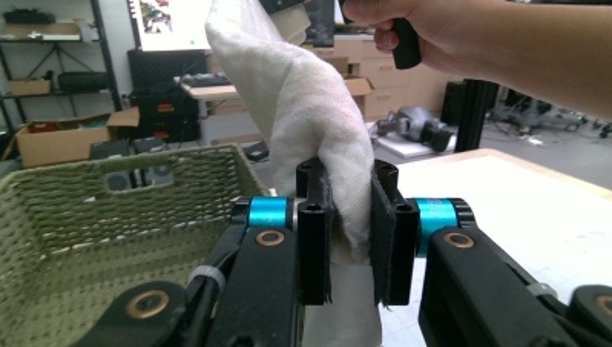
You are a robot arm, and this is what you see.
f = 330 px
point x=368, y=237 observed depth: 9.4 centimeters
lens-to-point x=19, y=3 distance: 241.2 centimeters
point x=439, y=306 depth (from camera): 7.0 centimeters
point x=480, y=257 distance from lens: 6.4 centimeters
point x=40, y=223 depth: 40.9 centimeters
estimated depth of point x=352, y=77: 282.8 centimeters
